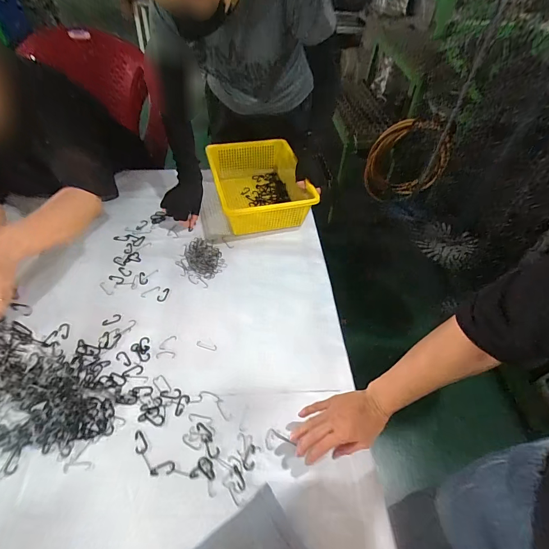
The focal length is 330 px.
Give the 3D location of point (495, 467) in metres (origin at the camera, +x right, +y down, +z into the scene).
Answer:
(0.297, 0.260, 0.450)

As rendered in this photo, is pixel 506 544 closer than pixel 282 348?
Yes

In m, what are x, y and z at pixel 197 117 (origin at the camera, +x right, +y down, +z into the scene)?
(-0.254, -0.522, 1.107)

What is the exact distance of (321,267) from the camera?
0.811m

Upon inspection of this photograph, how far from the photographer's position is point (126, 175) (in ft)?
3.205

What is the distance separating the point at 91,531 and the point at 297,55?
99.9 centimetres

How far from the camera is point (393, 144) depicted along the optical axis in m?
1.410

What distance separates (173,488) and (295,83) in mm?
980

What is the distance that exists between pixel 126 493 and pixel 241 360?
0.272 meters

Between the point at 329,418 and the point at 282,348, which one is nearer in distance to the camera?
the point at 329,418

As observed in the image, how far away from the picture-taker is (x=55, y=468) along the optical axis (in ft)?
1.699

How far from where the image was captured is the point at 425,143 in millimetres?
1459

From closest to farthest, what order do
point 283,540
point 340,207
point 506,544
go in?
1. point 506,544
2. point 283,540
3. point 340,207

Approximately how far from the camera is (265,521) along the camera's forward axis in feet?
1.544

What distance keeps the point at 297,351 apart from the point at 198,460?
0.261 meters

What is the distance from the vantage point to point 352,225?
6.250ft

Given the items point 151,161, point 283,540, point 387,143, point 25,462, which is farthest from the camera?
point 387,143

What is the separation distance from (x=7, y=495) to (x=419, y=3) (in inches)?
115.91

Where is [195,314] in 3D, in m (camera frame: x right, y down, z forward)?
(-0.167, 0.085, 0.707)

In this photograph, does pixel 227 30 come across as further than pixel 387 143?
No

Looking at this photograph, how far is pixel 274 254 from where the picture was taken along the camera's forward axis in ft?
2.711

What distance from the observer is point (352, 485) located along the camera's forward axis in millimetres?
528

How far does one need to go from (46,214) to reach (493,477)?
789 mm
